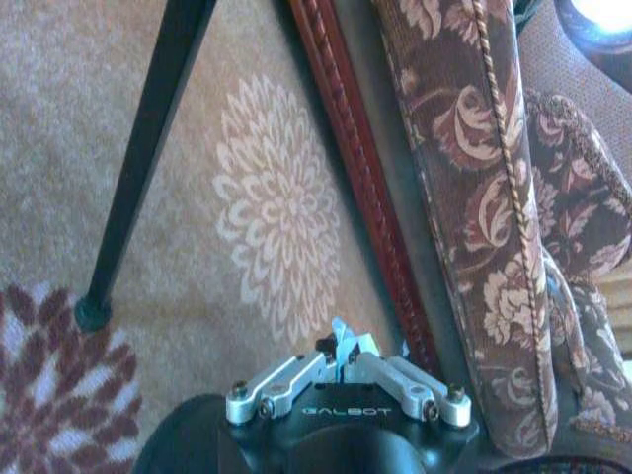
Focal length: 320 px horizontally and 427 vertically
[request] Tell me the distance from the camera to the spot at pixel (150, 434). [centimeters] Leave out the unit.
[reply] 39.1
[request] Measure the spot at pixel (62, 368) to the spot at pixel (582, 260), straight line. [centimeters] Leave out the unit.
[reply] 173.7
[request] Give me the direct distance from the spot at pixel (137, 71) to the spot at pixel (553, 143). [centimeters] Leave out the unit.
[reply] 133.3
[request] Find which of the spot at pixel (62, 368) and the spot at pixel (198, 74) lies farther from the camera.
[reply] spot at pixel (198, 74)
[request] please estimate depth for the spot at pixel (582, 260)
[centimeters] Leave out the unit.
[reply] 137.1
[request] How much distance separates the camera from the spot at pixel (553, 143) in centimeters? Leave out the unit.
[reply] 117.5
